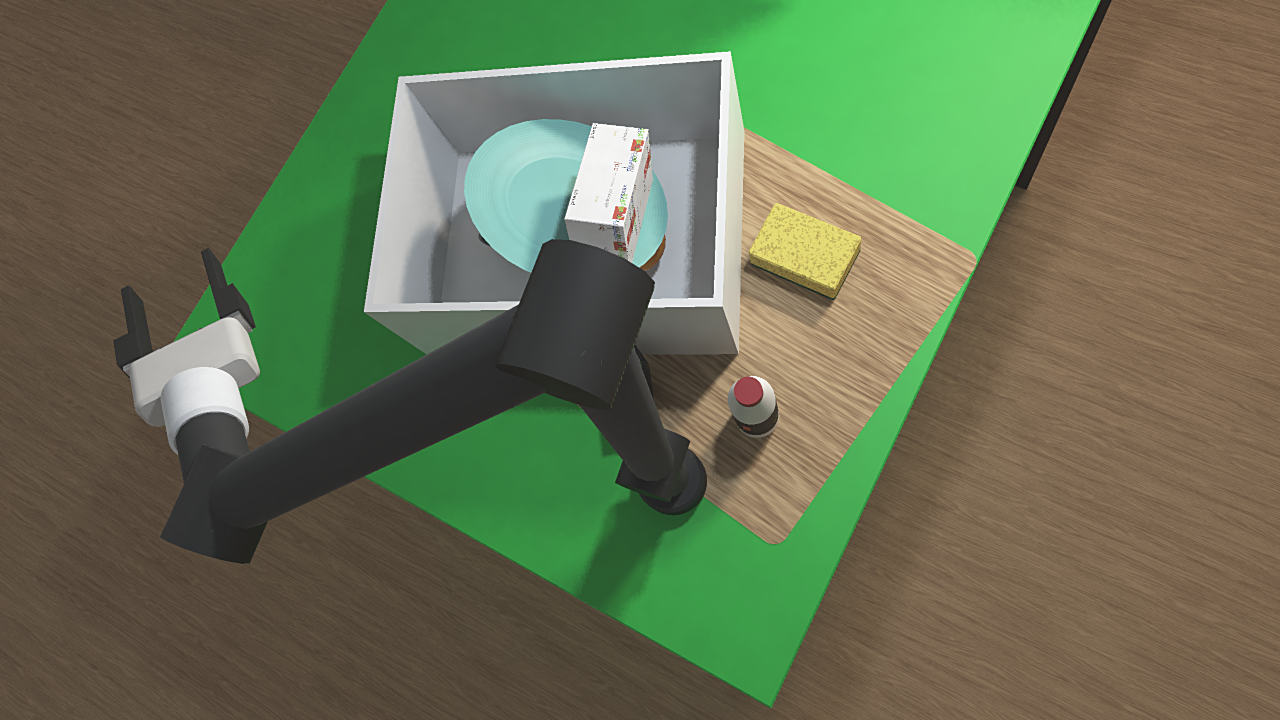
[request] What's the distance to the box at pixel 611,190 from the camera position? Give it in centimetres. Roughly is fine. Format: JSON
[reply] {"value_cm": 93}
[request] Estimate how far the box at pixel 611,190 lies from the sponge at pixel 805,251 in the physical scene. Give it in centimetres. Roughly is fine. Format: JSON
[reply] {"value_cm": 26}
[request] How much distance separates the camera from the bottle at pixel 753,406? Give it in centimetres. Roughly is fine. Format: JSON
[reply] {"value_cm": 93}
[request] What depth would a depth sensor at the camera report for the sponge at pixel 805,251? Give it in centimetres. Roughly is fine. Format: JSON
[reply] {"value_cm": 105}
[request] What is the distance between the spot at 788,279 and the spot at 158,75, measured point to point? Give it in centimetres. Roughly is fine. Format: JSON
[reply] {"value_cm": 234}
[request] What's the distance from my viewpoint to the spot at 158,75? Give it in centimetres. Roughly is fine. Format: JSON
[reply] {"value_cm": 262}
[request] The spot at 577,3 vs the spot at 788,279: is the first one nearer the camera? Format: JSON
[reply] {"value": false}
